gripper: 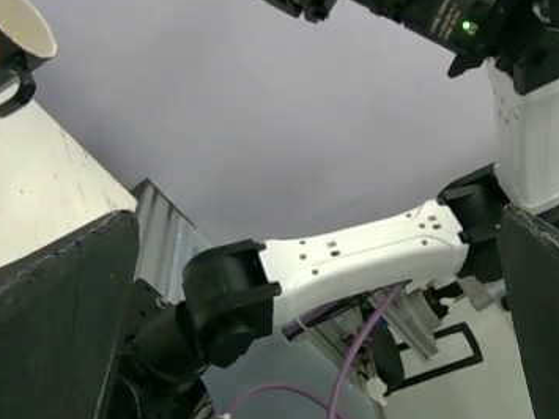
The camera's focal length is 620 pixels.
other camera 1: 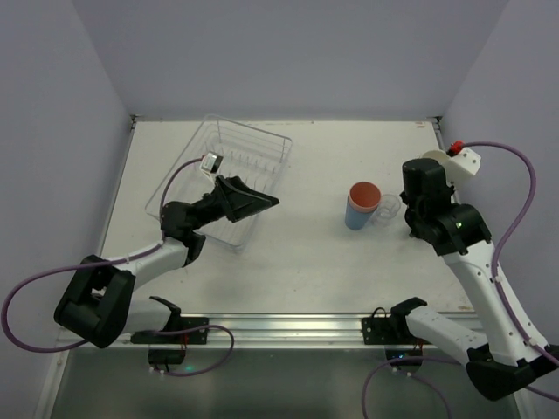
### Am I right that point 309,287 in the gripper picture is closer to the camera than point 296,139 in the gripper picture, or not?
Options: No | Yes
Yes

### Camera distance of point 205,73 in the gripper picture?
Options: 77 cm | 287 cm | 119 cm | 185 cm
77 cm

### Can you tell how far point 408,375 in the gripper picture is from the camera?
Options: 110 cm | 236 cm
236 cm

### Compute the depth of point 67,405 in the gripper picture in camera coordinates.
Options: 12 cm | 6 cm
12 cm

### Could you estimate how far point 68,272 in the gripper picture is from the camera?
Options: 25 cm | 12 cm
12 cm

